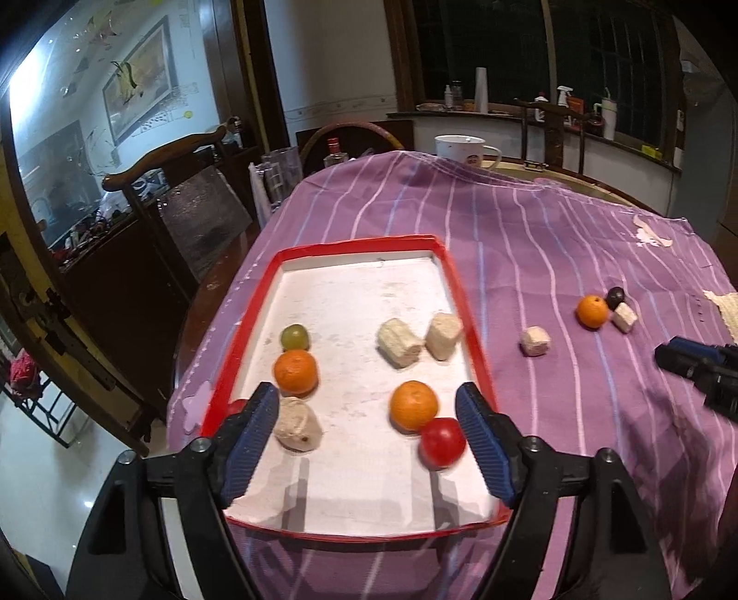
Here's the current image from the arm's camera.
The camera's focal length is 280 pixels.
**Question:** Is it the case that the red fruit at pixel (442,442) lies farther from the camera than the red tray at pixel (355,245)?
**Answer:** no

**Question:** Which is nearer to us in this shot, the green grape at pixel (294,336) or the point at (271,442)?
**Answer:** the point at (271,442)

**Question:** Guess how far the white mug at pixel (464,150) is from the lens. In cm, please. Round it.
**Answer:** 45 centimeters

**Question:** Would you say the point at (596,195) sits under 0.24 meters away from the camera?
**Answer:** no

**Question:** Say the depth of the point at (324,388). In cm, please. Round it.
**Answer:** 22 centimeters

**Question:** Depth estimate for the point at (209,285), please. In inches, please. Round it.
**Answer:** 17 inches

